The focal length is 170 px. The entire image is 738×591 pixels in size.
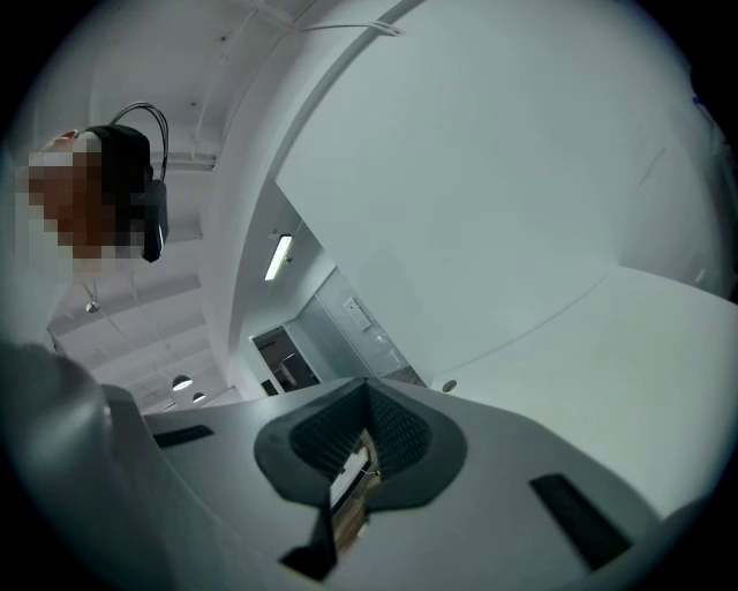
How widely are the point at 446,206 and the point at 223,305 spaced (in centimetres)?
285.7

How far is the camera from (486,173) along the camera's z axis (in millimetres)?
424

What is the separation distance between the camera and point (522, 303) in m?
0.46

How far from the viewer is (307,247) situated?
3667 mm

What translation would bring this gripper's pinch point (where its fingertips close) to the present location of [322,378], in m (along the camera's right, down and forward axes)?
(-1.259, 2.345, 4.448)

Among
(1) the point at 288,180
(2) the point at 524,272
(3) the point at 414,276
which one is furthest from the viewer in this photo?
(1) the point at 288,180

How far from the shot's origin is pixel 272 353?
440.7 centimetres

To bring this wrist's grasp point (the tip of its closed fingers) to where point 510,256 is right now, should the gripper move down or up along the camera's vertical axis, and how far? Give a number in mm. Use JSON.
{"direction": "up", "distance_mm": 169}

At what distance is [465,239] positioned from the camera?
20.47 inches

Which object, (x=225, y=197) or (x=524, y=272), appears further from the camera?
(x=225, y=197)

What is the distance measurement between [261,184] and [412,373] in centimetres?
339.7

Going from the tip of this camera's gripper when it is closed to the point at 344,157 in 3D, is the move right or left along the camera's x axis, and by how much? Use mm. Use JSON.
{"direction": "left", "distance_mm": 96}

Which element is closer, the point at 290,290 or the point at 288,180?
the point at 288,180

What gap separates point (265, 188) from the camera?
975mm

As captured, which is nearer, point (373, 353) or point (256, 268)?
point (256, 268)

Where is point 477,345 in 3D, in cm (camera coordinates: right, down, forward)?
(41.8, 19.7, 57.6)

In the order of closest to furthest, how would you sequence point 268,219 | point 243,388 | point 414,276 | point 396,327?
point 414,276, point 396,327, point 268,219, point 243,388

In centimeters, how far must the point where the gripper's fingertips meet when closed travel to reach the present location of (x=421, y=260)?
58.0

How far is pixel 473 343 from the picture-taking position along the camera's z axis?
585 mm

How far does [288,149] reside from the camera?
0.81 meters

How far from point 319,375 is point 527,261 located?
16.816 feet

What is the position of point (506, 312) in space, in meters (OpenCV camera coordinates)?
(0.477, 0.064, 0.498)

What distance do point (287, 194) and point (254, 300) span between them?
4314 millimetres

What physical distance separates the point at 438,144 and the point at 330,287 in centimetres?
371.7

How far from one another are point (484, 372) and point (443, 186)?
0.64 metres

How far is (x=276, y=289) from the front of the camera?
15.060 ft

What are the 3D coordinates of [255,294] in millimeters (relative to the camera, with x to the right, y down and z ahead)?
(-3065, 43, 4298)
